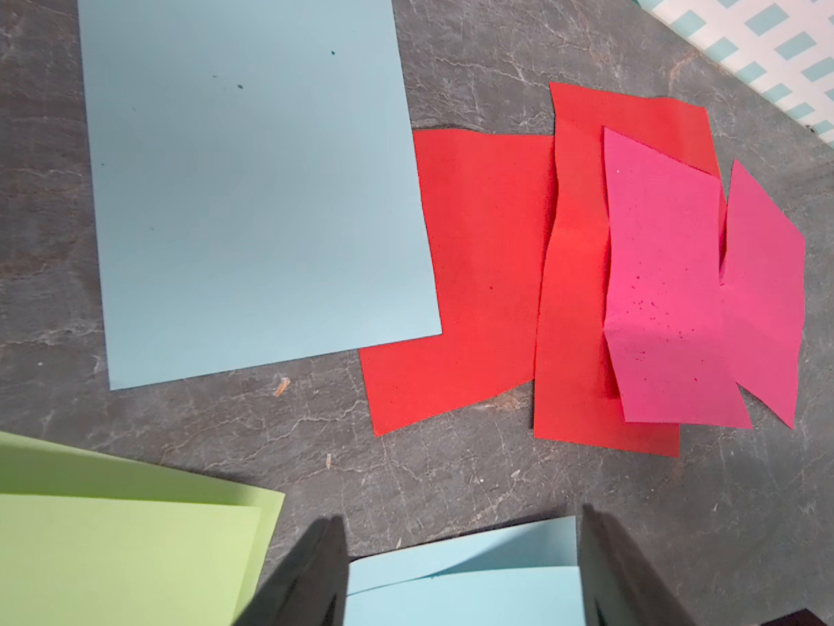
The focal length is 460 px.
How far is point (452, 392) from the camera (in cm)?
25.1
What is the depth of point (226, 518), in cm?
17.9
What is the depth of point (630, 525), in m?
0.309
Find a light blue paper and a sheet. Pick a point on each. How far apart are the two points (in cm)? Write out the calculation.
Light blue paper: at (265, 258), depth ≈ 21.3 cm
Sheet: at (483, 175), depth ≈ 28.7 cm
Gap in the image plane ≈ 11.8 cm
Depth gap = 28.7 - 21.3 = 7.4 cm
Total distance = sqrt(gap in the image plane^2 + depth gap^2) = sqrt(11.8^2 + 7.4^2) = 13.9 cm
